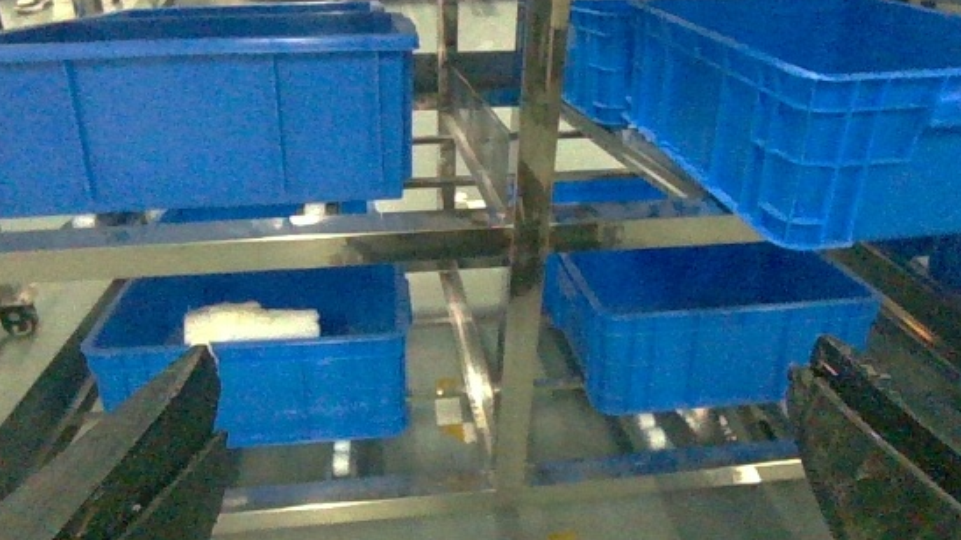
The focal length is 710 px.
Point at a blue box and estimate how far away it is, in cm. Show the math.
Position in the image: (683, 326)
Opposite edges: (565, 335), (872, 320)
Size in pixels = √((872 - 565)² + (335 - 320)²) = 307 px
Real size ≈ 44.4 cm
Distance from the camera = focal length × real size / size in pixels = 710 × 44.4 / 307 = 102.7 cm
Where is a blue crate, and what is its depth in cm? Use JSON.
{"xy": [207, 107], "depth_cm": 67.9}
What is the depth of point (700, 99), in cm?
77.1
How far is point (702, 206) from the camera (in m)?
0.750
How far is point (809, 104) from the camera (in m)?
0.577
